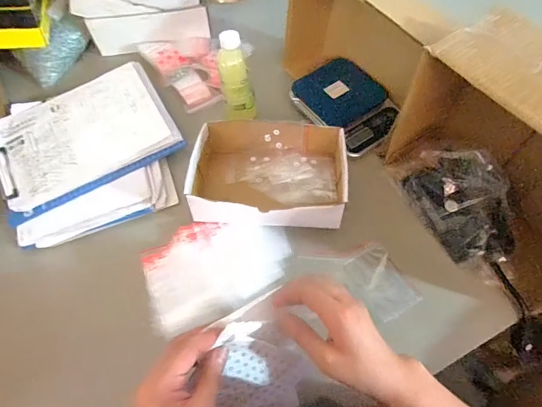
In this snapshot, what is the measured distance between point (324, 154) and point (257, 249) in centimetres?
20.8

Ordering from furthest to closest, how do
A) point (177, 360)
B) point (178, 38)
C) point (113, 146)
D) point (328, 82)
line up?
point (178, 38)
point (328, 82)
point (113, 146)
point (177, 360)

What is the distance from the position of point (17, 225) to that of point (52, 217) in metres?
0.053

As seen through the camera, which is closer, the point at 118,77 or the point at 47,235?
the point at 47,235

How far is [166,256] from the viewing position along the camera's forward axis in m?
0.521

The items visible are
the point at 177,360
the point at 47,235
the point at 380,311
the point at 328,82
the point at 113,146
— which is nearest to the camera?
the point at 177,360

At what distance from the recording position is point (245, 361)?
15.25 inches

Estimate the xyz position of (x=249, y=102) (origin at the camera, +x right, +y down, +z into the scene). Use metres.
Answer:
(-0.039, -0.182, 0.624)

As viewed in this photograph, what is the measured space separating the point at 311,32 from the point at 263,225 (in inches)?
16.21

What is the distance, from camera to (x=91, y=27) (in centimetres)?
70.8

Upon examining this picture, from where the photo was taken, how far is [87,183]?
1.903 ft

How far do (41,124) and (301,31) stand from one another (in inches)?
20.43

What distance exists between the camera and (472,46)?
0.382 metres

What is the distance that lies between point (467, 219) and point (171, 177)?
47.3cm

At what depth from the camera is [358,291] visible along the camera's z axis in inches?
19.79

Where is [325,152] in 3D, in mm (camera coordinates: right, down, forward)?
(94, -89, 602)

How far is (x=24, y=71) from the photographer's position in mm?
724

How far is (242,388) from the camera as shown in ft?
1.335

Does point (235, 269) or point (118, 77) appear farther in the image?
point (118, 77)

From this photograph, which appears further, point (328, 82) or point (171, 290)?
point (328, 82)

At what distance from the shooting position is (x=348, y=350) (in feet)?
1.074

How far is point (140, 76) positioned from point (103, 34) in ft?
0.525

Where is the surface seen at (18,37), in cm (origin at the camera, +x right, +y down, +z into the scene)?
(-44.9, -29.5, 61.4)
